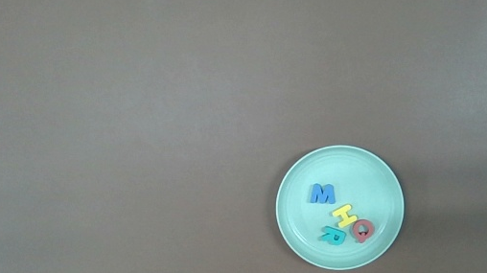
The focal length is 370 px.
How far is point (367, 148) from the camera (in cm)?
59.6
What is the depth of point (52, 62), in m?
0.616
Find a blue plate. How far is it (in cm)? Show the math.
Pixel: (364, 184)
Edge pixels: (276, 207), (403, 207)
Size in pixels = 403 - 276 = 127 px
Actual size: about 19.8 cm
Distance = focal length * actual size / size in pixels = 370 * 19.8 / 127 = 57.7 cm
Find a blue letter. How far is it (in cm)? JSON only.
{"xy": [322, 194], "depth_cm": 60.1}
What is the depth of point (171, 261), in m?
0.641
